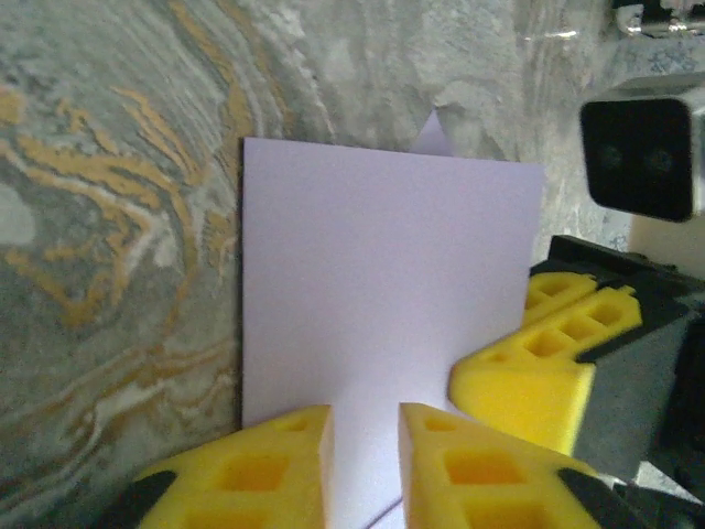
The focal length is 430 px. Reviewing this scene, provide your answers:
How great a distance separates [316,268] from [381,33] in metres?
0.053

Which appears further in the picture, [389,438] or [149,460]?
[389,438]

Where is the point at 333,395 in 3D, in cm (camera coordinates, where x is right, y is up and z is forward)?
(-0.5, -2.9, 9.5)

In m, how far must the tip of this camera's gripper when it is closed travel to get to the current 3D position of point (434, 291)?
0.039

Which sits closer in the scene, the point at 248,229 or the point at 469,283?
the point at 248,229

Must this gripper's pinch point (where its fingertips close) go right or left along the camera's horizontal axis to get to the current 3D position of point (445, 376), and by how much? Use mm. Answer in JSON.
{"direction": "right", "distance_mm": 25}

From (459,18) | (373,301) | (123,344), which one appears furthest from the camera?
(459,18)

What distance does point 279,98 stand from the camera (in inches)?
2.88

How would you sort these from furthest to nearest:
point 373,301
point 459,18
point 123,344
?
point 459,18 → point 373,301 → point 123,344

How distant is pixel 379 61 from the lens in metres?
0.094

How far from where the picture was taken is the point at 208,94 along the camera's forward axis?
2.45 inches

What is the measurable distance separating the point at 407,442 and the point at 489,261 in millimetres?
63

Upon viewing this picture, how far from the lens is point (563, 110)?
24.1 centimetres

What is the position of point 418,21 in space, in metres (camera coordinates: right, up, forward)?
(0.014, 0.058, 0.103)

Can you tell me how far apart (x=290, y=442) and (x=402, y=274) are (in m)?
0.046

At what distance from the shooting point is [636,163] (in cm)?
14.6

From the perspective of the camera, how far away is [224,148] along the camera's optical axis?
0.218ft

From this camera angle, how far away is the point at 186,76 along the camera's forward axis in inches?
2.33

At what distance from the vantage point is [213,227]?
0.068 meters

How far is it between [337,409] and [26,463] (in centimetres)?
5.8

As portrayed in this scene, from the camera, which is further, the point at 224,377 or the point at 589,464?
the point at 589,464

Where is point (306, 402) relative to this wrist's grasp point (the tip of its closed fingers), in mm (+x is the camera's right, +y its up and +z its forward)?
(-12, 6, -3)

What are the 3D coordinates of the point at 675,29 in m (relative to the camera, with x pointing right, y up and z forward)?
(0.188, 0.139, 0.253)

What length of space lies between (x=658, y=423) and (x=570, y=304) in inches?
1.87

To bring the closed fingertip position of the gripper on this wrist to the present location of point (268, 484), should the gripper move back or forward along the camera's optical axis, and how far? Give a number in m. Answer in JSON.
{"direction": "back", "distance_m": 0.021}

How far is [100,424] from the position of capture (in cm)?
5.9

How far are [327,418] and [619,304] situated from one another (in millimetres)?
105
